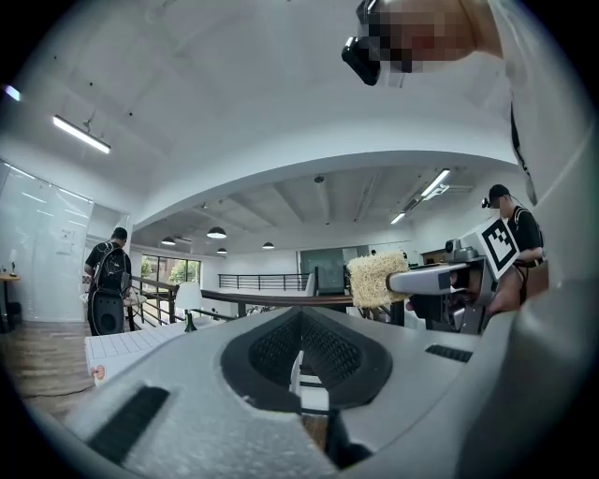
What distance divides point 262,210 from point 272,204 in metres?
0.645

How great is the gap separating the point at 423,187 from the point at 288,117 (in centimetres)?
413.2

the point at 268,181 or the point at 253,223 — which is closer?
the point at 268,181

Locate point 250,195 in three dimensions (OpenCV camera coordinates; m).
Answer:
(-1.677, -1.422, 4.540)

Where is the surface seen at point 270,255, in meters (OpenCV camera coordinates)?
(-1.482, 0.920, 7.107)

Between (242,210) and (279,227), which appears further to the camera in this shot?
(279,227)

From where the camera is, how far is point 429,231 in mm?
4872

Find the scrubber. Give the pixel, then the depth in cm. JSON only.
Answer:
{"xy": [372, 279], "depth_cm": 16.9}

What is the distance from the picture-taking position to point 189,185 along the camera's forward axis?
1654 mm

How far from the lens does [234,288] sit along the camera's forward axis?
23.599 feet

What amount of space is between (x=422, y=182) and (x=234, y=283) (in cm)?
929.0

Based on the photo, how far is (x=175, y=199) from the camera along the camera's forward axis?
169.4cm

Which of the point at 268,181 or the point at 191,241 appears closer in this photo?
the point at 268,181

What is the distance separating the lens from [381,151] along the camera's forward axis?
1046 millimetres

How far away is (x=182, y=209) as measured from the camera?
183.2 centimetres

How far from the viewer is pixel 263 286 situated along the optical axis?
6.974 m

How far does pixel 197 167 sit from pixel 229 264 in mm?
6803

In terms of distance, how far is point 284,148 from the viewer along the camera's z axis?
4.340ft
